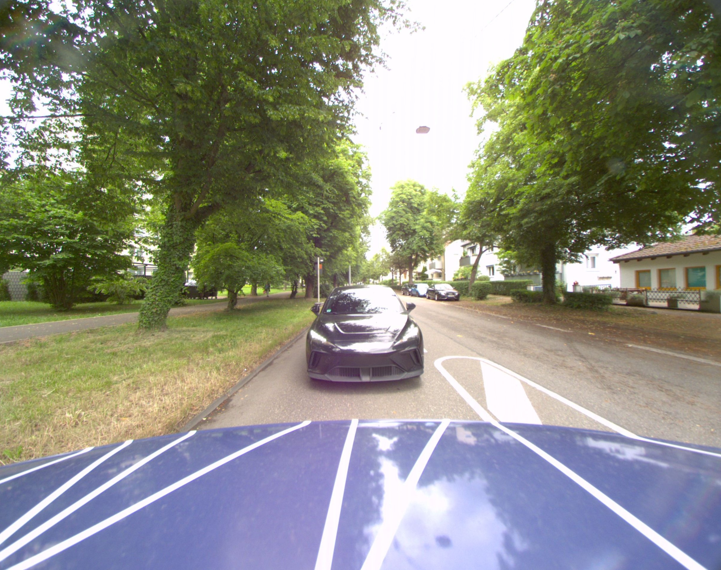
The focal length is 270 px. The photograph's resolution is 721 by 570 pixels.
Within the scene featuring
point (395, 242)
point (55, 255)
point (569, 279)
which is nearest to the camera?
point (55, 255)

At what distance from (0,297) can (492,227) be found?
93.2 feet

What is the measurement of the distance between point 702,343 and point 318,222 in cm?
1533

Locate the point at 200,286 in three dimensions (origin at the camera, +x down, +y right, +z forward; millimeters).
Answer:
(58, -6235, 10451)

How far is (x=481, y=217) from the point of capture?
15.6m

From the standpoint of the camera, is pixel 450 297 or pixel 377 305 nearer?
pixel 377 305

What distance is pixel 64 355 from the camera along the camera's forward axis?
5.41 m

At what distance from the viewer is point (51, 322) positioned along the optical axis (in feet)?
30.7

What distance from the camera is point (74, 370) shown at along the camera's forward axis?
4.33 metres

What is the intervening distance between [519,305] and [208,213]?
1608 cm

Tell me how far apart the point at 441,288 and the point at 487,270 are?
1234cm

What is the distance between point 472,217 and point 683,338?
10455 millimetres

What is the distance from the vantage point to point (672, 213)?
10552mm

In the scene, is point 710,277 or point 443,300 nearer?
point 710,277

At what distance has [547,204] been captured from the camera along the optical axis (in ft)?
31.0

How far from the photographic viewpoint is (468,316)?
12.2 meters

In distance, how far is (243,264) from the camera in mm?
10594

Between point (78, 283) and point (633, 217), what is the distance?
25024 mm

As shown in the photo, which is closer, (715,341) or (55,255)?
(715,341)

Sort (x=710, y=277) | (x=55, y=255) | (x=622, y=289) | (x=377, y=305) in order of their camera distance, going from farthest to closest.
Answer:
(x=622, y=289) → (x=710, y=277) → (x=55, y=255) → (x=377, y=305)

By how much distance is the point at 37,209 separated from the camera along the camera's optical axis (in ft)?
35.2

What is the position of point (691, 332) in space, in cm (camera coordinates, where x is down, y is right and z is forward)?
(142, 984, 823)

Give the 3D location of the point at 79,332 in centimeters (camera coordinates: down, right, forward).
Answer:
(140, -832, 786)
